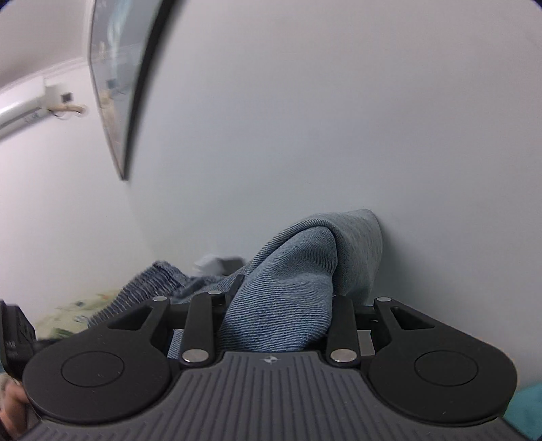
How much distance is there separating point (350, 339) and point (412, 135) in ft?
0.63

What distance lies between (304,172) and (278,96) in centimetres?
9.7

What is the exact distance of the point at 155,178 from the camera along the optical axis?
74.2cm

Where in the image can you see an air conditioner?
[20, 112]

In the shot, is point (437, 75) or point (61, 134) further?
point (61, 134)

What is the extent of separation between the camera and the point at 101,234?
1.22 metres

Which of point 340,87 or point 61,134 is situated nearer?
point 340,87

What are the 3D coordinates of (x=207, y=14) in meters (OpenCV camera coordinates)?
(-0.099, -0.317, 0.287)

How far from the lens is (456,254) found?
7.56 inches

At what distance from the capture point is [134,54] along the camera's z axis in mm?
469

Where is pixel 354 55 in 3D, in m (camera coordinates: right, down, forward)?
(0.076, -0.150, 0.188)

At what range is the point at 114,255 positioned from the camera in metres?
1.25

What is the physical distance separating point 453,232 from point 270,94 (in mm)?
253

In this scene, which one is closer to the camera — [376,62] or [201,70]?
[376,62]

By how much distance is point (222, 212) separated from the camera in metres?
0.49

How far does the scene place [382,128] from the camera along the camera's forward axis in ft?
0.67

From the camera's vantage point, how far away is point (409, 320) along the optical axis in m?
0.07

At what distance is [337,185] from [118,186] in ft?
4.81
